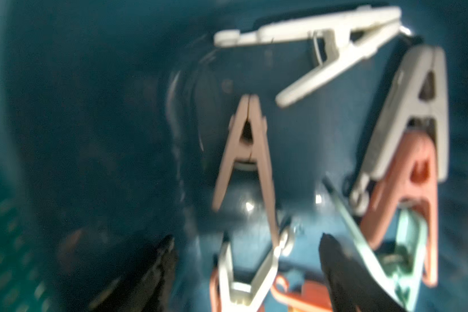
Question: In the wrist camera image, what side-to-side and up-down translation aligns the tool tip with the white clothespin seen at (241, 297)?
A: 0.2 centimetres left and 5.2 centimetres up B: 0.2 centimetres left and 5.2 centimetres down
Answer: B

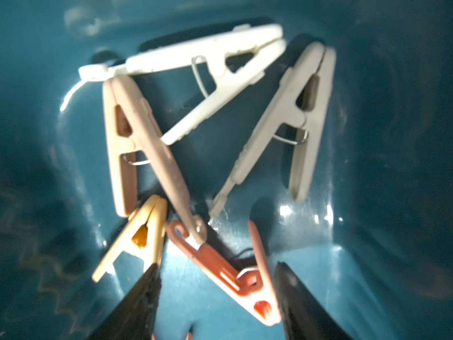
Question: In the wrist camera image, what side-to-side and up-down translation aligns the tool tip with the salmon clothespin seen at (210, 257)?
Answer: 0.2 centimetres left and 0.4 centimetres up

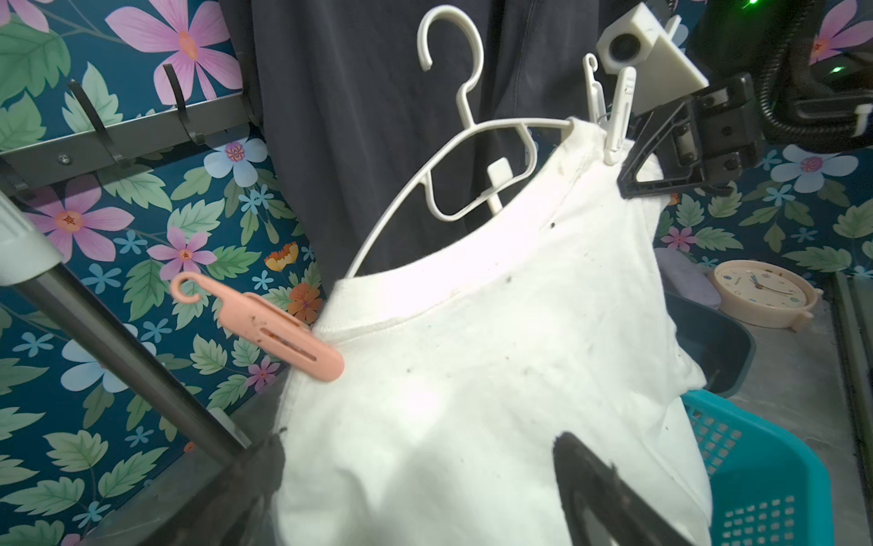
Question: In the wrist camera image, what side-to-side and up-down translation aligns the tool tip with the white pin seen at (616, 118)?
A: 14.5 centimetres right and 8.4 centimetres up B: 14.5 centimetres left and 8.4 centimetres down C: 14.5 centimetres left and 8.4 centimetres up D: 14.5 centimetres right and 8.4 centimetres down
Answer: A

